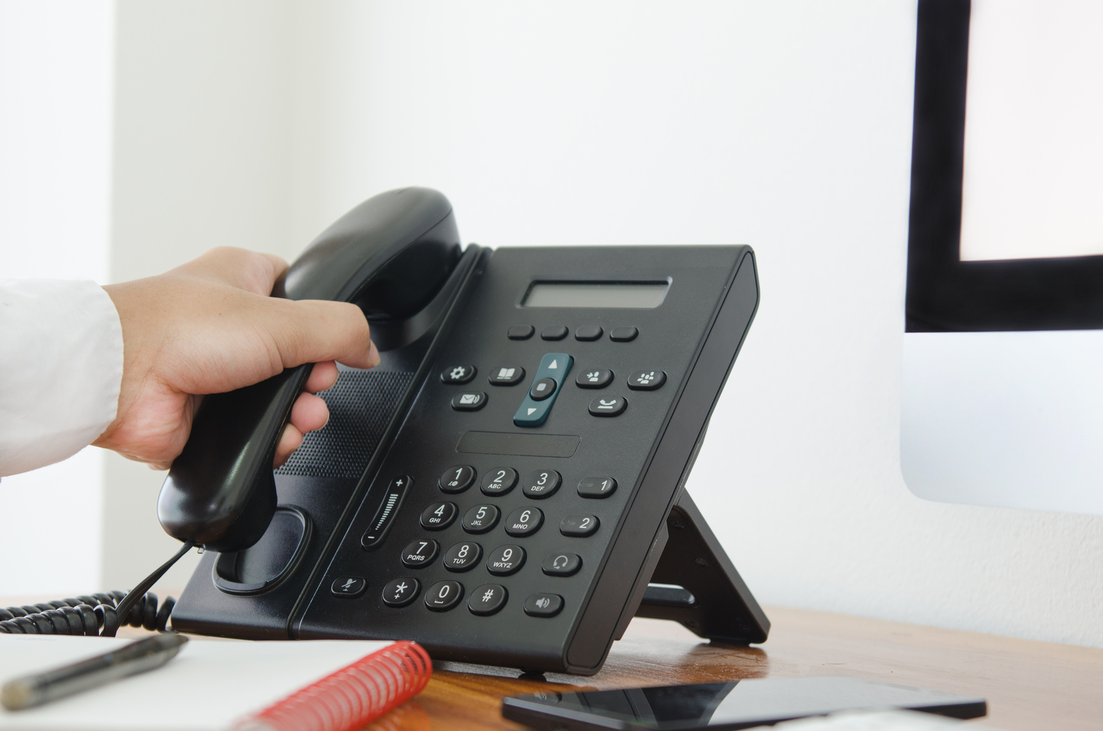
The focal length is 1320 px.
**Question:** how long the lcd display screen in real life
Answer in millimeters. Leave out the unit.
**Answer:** 59

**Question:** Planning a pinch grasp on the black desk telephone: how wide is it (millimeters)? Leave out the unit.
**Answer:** 194

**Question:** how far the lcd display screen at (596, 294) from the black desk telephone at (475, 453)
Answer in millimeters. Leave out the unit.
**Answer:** 91

